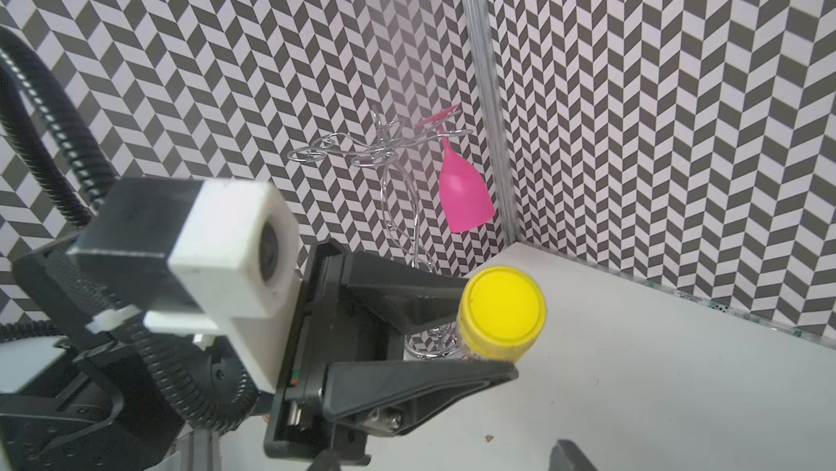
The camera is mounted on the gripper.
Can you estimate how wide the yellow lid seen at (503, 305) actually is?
around 3.3 centimeters
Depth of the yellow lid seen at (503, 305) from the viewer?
around 13.4 centimeters
